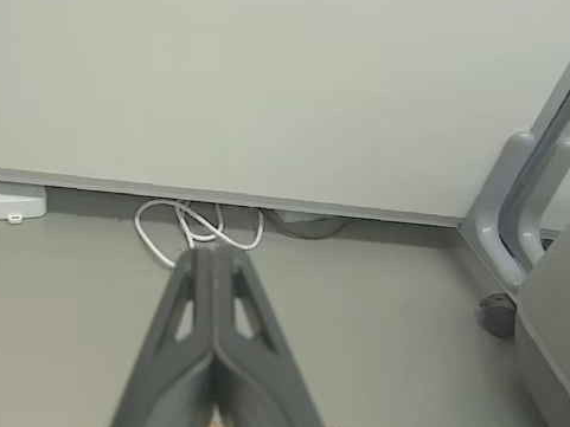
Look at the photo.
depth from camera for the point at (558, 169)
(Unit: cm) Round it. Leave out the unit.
93
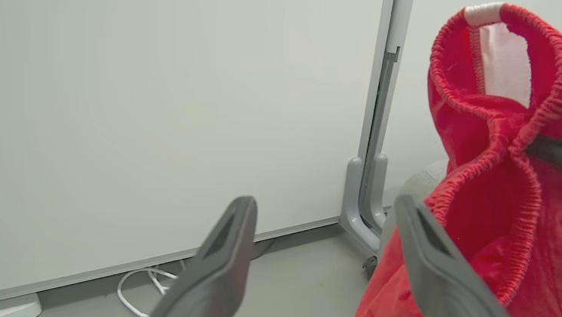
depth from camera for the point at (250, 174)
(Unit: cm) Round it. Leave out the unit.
79
